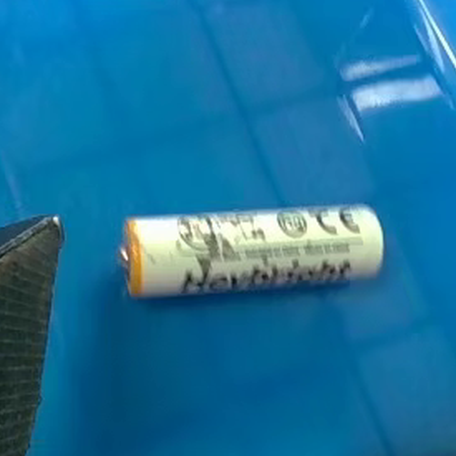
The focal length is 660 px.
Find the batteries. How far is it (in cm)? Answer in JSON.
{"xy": [254, 251], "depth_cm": 11.4}
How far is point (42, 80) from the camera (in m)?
0.131
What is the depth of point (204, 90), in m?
0.139
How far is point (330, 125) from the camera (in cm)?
14.2
